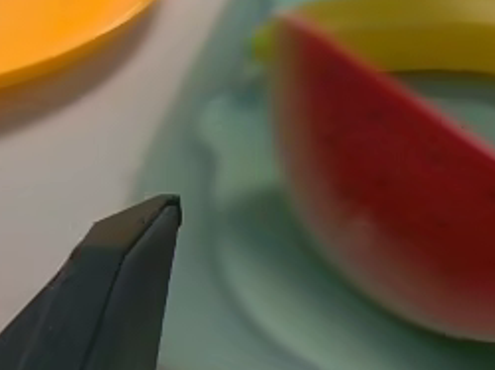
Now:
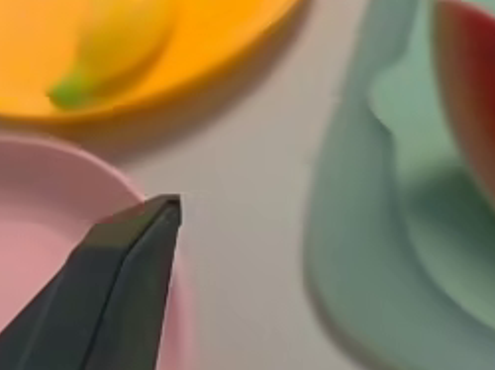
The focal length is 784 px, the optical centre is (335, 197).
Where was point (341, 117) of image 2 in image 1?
[168, 136]
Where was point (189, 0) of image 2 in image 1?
[23, 2]
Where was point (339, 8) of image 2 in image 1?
[181, 34]
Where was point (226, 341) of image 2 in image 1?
hidden
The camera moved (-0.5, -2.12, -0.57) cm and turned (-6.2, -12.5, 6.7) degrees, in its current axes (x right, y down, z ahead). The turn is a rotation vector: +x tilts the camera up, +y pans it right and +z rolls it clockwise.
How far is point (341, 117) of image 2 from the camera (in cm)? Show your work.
In image 1: (168, 136)
Lens distortion: small
Without the rotation = (168, 136) rotated by (6.2, 12.5, -6.7) degrees = (329, 62)
Shift in y = 62 - 117 = -55 px
Pixels from centre = 62 - 197 = -135 px
Depth = (focal length · move down - pixels from centre · move ahead) / shift = (784 · (-2.12) - (-135) · (-0.57)) / (-55) = (-1662.08 - 76.95) / (-55) = -1739.03 / (-55) = 31.6 cm
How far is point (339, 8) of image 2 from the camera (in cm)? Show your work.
In image 1: (181, 34)
Lens distortion: small
Without the rotation = (181, 34) rotated by (6.2, 12.5, -6.7) degrees = (329, -43)
Shift in y = -43 - 8 = -51 px
Pixels from centre = -43 - 197 = -240 px
Depth = (focal length · move down - pixels from centre · move ahead) / shift = (784 · (-2.12) - (-240) · (-0.57)) / (-51) = (-1662.08 - 136.8) / (-51) = -1798.88 / (-51) = 35.3 cm
